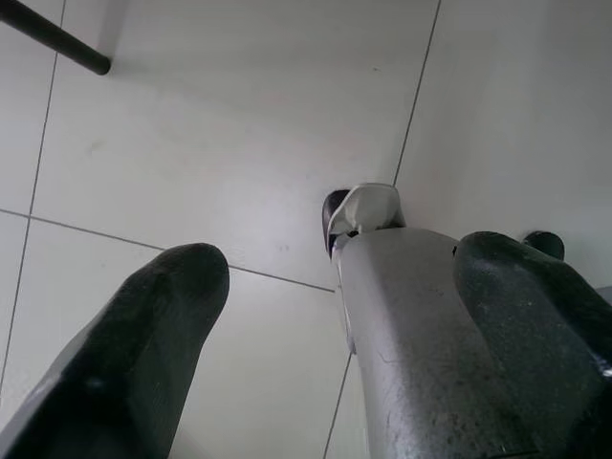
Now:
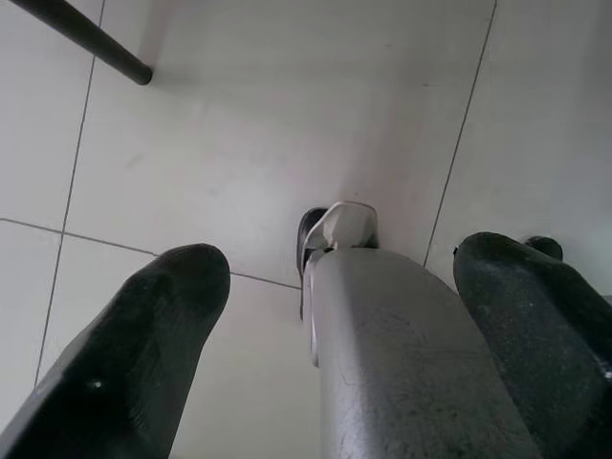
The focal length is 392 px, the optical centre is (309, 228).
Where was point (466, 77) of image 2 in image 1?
[418, 55]
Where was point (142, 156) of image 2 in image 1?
[103, 143]
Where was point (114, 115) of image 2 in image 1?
[76, 105]
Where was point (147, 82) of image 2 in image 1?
[106, 72]
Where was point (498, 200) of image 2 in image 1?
[456, 178]
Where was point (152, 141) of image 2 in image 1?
[112, 128]
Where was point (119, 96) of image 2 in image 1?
[80, 86]
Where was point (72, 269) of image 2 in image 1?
[38, 255]
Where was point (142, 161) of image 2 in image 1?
[102, 148]
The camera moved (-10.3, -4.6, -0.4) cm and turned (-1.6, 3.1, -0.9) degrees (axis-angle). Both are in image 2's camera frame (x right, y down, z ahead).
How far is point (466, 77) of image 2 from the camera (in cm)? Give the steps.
In image 1: (418, 55)
Lens distortion: small
Corrected for the turn = (418, 55) rotated by (1.6, -3.1, 0.9) degrees = (399, 46)
Shift in x = 399 - 466 = -67 px
Pixels from centre = 399 - 309 = 90 px
Depth = (focal length * move right - pixels from centre * move ahead) / shift = (392 * (-10.3) - 90 * (-0.4)) / (-67) = (-4037.6 - (-36)) / (-67) = -4001.6 / (-67) = 59.7 cm
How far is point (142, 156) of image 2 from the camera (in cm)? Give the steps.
In image 1: (103, 143)
Lens distortion: small
Corrected for the turn = (103, 143) rotated by (1.6, -3.1, 0.9) degrees = (75, 125)
Shift in x = 75 - 142 = -67 px
Pixels from centre = 75 - 309 = -234 px
Depth = (focal length * move right - pixels from centre * move ahead) / shift = (392 * (-10.3) - (-234) * (-0.4)) / (-67) = (-4037.6 - 93.6) / (-67) = -4131.2 / (-67) = 61.7 cm
